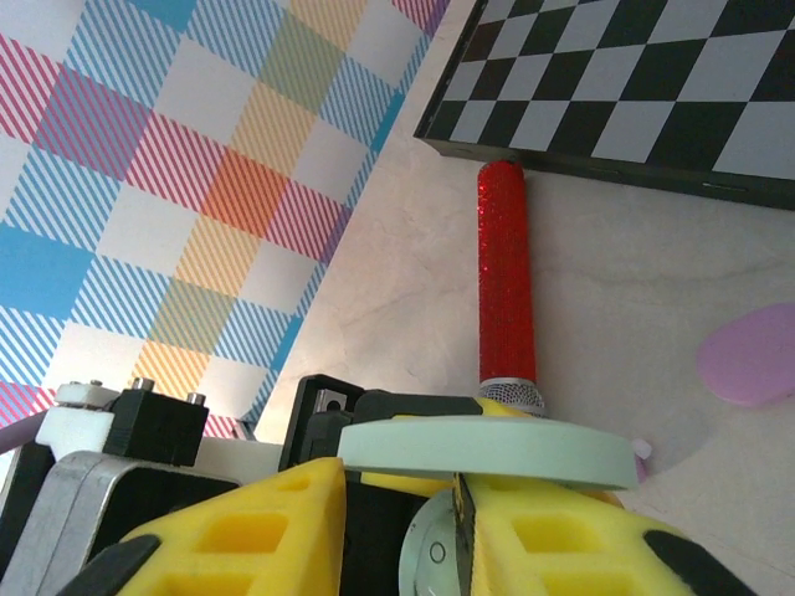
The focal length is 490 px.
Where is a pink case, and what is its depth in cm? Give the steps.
Position in the image: (747, 359)
Opposite edges: (745, 316), (745, 405)
Size in pixels = 405 - 316 = 89 px
True size ~ 4.4 cm
Distance = focal length * true size / size in pixels = 490 * 4.4 / 89 = 24.2 cm
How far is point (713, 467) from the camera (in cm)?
25.5
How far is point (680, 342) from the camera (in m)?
0.286
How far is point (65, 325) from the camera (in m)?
0.562
